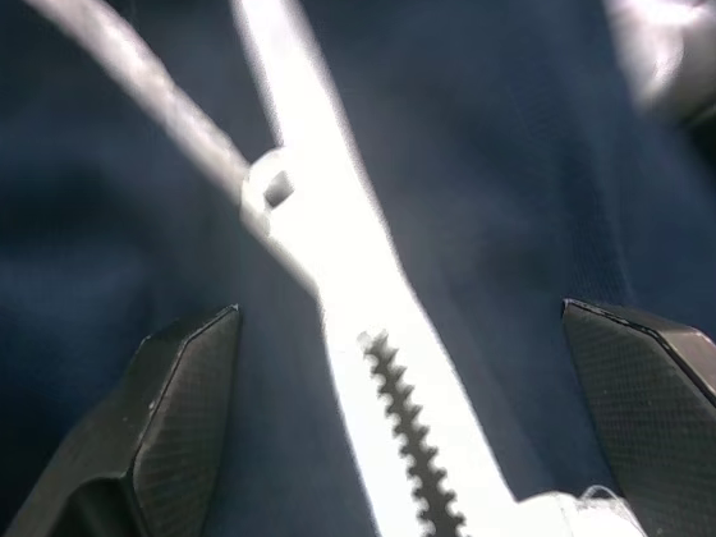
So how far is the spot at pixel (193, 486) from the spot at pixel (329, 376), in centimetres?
I'd say 3.2 cm.
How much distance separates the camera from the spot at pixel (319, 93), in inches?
The camera is 4.7 in from the spot at pixel (319, 93).
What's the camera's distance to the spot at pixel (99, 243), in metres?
The spot at pixel (99, 243) sits about 0.094 m away.
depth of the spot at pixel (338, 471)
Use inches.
Approximately 3.5 in.
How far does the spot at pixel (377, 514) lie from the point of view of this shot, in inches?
Its depth is about 3.3 in.
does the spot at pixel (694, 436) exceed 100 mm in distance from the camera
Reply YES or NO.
NO
